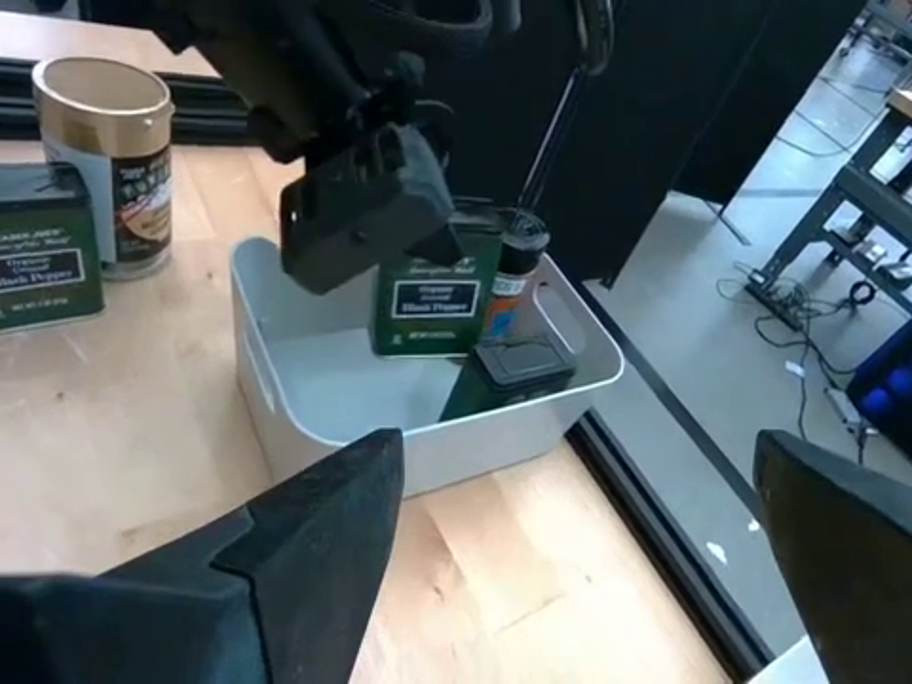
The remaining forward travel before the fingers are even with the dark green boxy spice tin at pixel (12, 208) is 187 mm.
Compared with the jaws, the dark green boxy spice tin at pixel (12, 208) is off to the left.
